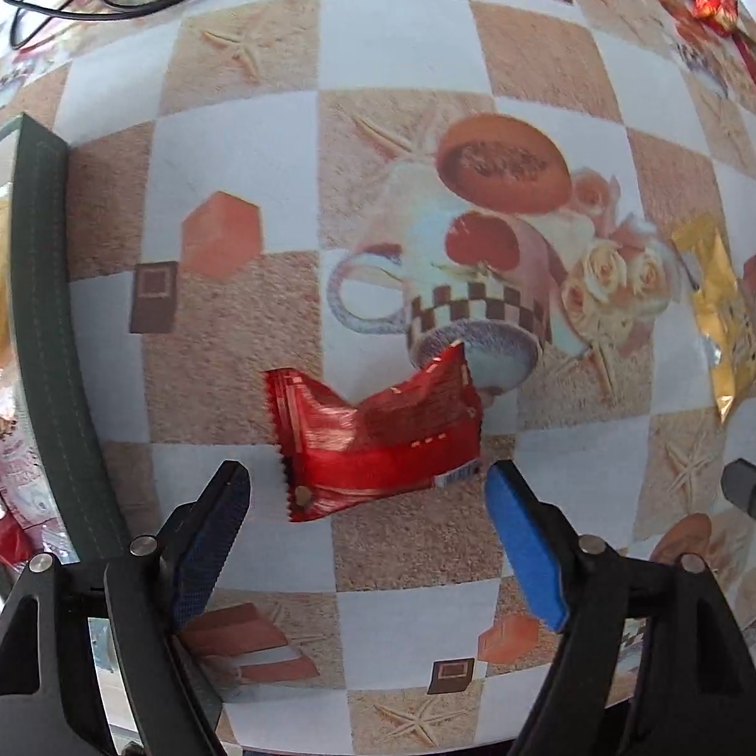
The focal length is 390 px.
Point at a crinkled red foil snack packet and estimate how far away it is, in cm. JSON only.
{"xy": [412, 436], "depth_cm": 10.2}
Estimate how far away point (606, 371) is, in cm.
12.2
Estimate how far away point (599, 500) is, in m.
0.12
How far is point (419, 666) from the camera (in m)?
0.13
